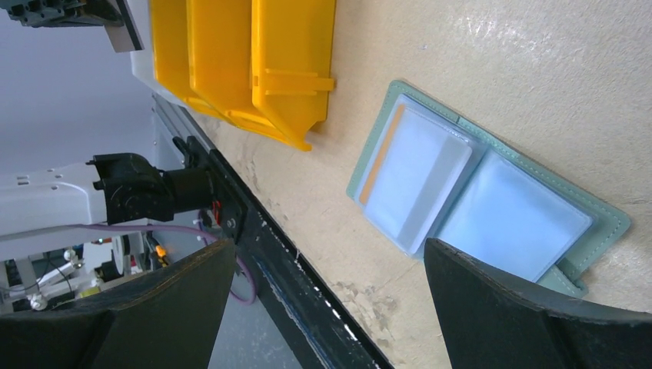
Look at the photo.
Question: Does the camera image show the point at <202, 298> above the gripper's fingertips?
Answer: no

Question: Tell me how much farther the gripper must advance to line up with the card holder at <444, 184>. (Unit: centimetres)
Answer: about 6.6 cm

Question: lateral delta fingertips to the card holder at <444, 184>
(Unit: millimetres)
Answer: 74 mm right

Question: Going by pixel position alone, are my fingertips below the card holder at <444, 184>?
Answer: yes

